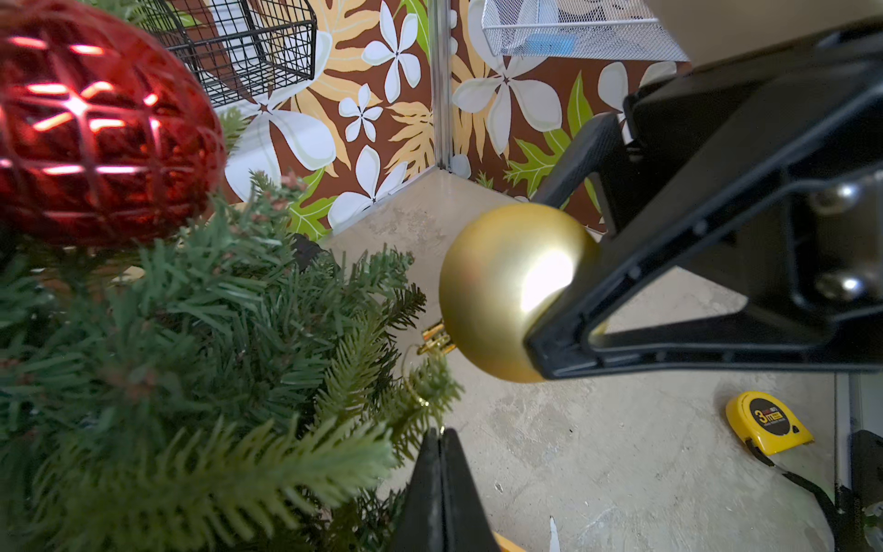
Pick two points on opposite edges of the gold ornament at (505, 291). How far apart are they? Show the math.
Actual span ≈ 5.2 cm
Edge pixels: (475, 365), (542, 205)
Span in the image = √((542 − 475)² + (365 − 205)²) = 173 px
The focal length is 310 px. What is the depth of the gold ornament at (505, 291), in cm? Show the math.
Distance from the camera = focal length × actual span ÷ span in the image = 310 × 5.2 ÷ 173 = 9.3 cm
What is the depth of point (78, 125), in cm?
6.3
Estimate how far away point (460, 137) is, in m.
0.75
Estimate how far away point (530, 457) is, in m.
0.33
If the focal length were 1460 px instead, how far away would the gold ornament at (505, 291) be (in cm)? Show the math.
Distance from the camera = focal length × actual span ÷ span in the image = 1460 × 5.2 ÷ 173 = 43.9 cm
